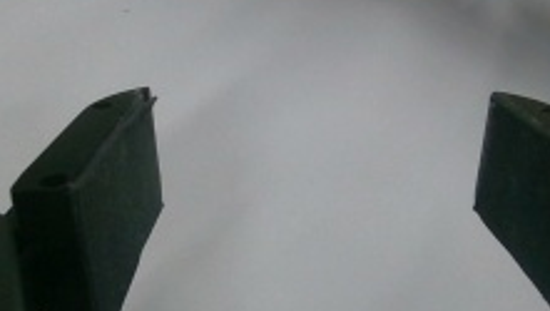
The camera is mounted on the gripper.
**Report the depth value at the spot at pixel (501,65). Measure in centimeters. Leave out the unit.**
26.3

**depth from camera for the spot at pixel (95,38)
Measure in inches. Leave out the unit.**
7.2

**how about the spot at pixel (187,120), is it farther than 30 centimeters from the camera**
Nope

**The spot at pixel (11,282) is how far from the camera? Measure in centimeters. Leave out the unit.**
6.4

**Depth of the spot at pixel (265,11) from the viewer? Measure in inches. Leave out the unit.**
8.6

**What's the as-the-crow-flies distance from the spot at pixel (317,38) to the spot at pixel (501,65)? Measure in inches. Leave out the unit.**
4.0

